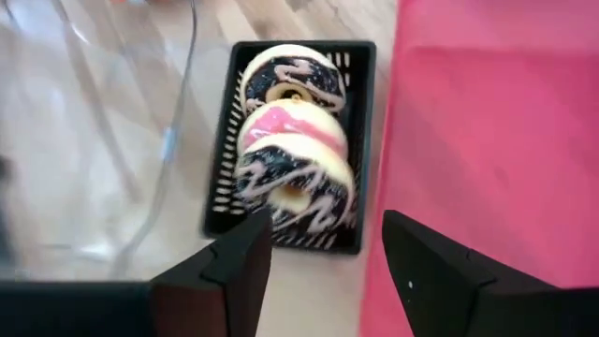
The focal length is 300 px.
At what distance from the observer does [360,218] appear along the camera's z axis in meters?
0.196

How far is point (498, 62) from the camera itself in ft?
0.838

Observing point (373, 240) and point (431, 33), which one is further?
point (431, 33)

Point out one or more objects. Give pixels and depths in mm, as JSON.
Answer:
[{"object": "black basket", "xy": [360, 140], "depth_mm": 210}]

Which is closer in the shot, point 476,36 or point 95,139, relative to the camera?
point 476,36

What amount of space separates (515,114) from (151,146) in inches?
12.89

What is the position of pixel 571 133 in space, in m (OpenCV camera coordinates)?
(0.210, -0.028, 0.233)

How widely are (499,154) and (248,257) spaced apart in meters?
0.240

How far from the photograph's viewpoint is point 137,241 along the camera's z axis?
28.1 centimetres

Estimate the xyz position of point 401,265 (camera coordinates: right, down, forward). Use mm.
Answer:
(30, 29, 91)

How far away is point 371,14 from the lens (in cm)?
28.7

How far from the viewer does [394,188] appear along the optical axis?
0.815 feet

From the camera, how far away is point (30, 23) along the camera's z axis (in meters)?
0.372

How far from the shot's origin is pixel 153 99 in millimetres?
313

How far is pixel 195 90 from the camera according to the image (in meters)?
0.305

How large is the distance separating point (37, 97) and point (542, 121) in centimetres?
50.5

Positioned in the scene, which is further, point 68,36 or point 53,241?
point 68,36

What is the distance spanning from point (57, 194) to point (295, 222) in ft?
0.872
